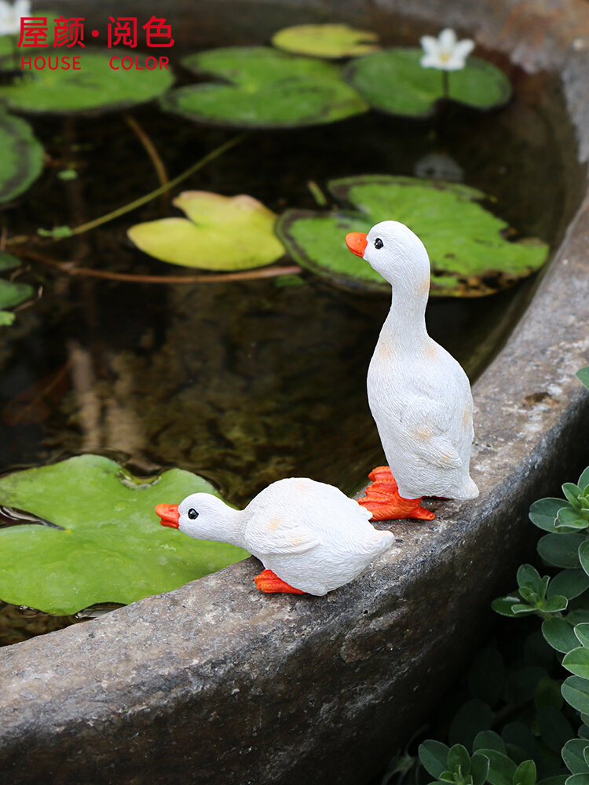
Which thing is bigger actually, the yellow-green lotus leaf at column 212, row 233 or the green lily pad at column 429, row 217?
In real life, the green lily pad.
Can you measure the green lily pad at column 429, row 217 to the yellow-green lotus leaf at column 212, row 233?
About 12.5cm.
What's the depth of the yellow-green lotus leaf at column 212, row 233 in this frame?
70.3cm, roughly.
